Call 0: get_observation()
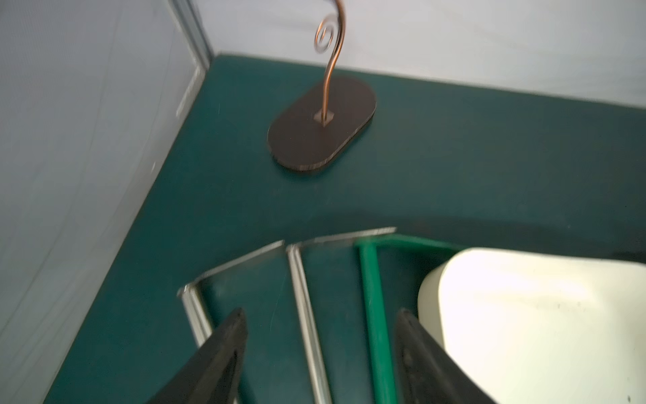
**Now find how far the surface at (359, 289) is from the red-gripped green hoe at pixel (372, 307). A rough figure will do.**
3 cm.

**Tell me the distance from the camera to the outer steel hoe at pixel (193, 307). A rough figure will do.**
26 cm.

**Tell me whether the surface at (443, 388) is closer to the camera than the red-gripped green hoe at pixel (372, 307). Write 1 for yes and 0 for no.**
1

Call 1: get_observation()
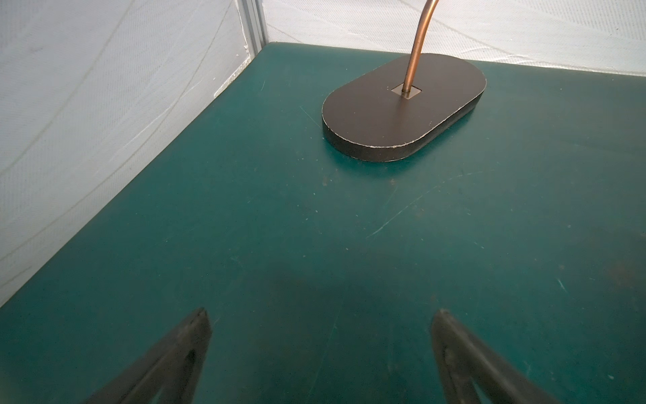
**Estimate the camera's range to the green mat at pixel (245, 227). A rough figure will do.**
19 cm.

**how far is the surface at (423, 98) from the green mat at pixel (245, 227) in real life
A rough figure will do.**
22 cm.

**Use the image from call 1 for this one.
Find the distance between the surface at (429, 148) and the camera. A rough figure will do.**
23 cm.

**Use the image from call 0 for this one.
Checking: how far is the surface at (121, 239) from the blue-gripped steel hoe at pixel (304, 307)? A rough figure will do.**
31 cm.

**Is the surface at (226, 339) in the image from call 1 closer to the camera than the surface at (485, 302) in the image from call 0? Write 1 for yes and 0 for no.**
1

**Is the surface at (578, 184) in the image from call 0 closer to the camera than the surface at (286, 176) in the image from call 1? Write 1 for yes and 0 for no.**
0

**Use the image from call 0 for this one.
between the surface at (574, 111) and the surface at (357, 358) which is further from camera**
The surface at (574, 111).

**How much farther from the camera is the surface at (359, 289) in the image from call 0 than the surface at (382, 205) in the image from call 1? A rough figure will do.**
10 cm.

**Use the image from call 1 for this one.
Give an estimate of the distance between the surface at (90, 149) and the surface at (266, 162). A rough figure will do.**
18 cm.

